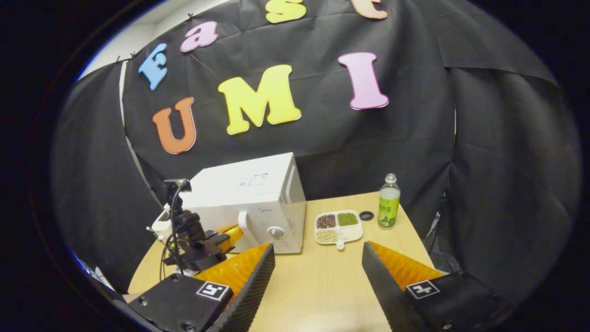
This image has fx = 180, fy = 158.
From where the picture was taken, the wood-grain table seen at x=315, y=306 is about 11.6 in away.
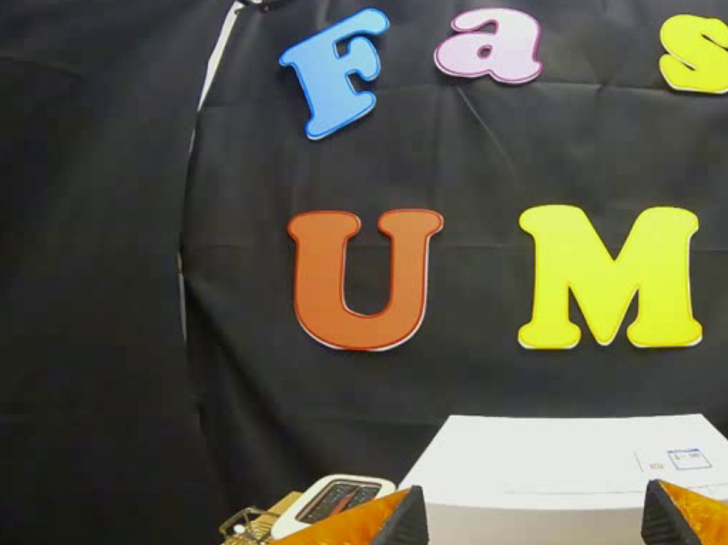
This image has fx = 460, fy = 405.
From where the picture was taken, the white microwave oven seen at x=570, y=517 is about 12.7 in away.
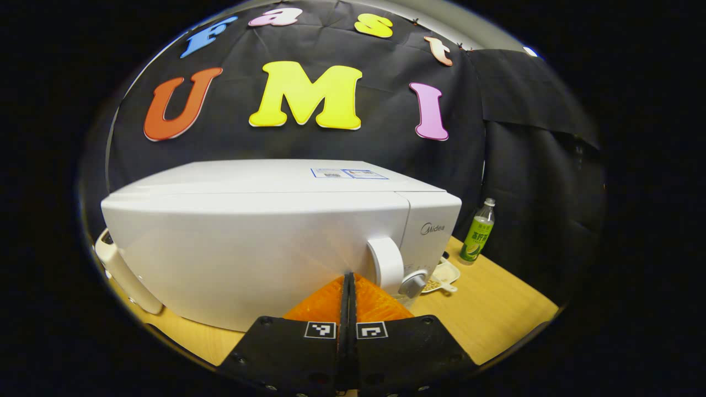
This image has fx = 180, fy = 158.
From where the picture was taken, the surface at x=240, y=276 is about 4.0 in away.
